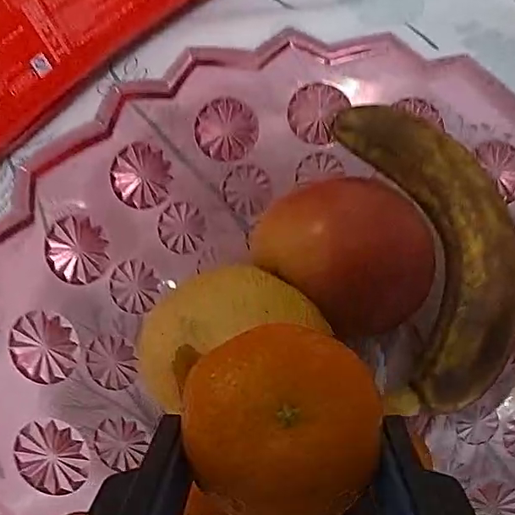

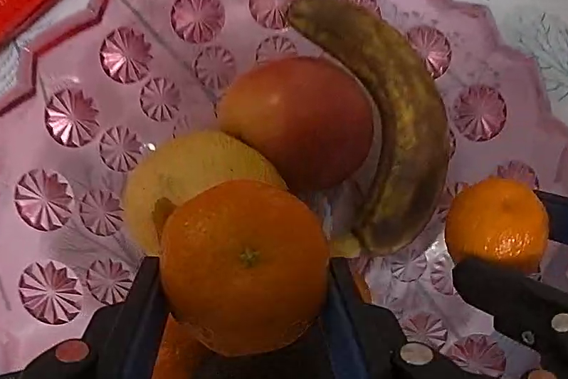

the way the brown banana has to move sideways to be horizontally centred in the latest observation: left.
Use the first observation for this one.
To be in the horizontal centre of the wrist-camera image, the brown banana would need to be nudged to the left.
